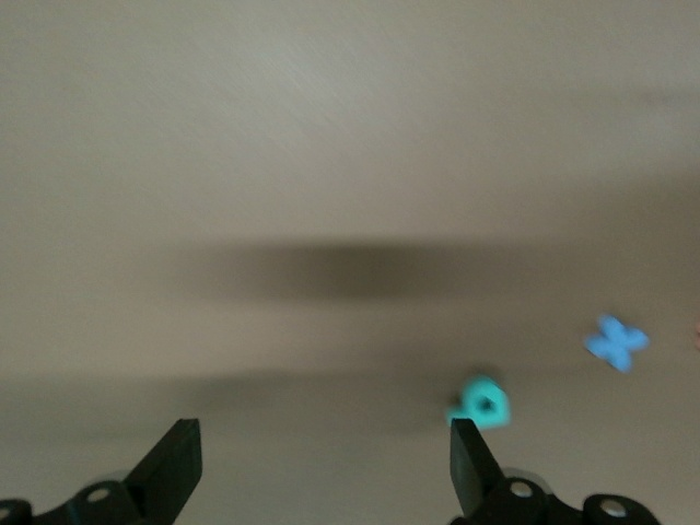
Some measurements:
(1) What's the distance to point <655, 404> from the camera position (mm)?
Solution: Somewhere near 247 millimetres.
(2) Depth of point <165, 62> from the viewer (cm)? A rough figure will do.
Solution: 19 centimetres.
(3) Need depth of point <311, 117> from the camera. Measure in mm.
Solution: 199 millimetres from the camera.
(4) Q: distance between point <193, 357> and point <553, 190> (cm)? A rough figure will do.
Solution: Straight line: 20 centimetres.
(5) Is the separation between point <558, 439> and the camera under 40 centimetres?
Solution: Yes.
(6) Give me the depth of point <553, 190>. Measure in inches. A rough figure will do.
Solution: The depth is 8 inches.
